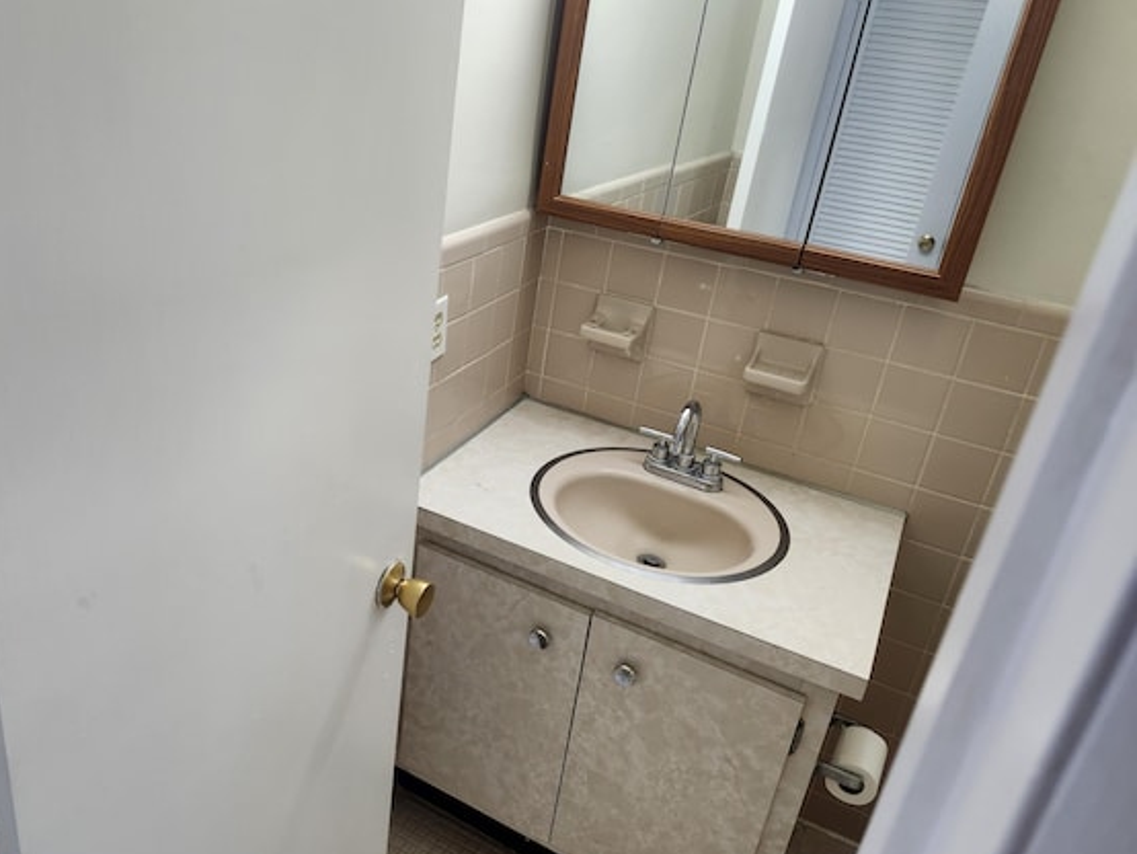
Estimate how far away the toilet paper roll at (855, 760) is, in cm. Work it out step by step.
Opposite edges: (873, 729), (837, 800)
Physical size ≈ 12.0 cm
Apparent size = √((873 - 837)² + (800 - 729)²) = 80 px
Focal length ≈ 830 px
Distance = focal length × physical size / apparent size = 830 × 12.0 / 80 = 124.5 cm
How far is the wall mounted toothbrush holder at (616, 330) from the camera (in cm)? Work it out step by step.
Opposite edges: (581, 322), (645, 341)
Physical size ≈ 13.1 cm
Apparent size = √((645 - 581)² + (341 - 322)²) = 67 px
Distance = focal length × physical size / apparent size = 830 × 13.1 / 67 = 162.3 cm
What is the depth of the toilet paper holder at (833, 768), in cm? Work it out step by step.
Opposite edges: (836, 715), (845, 791)
Physical size ≈ 11.6 cm
Apparent size = √((845 - 836)² + (791 - 715)²) = 77 px
Distance = focal length × physical size / apparent size = 830 × 11.6 / 77 = 125.0 cm
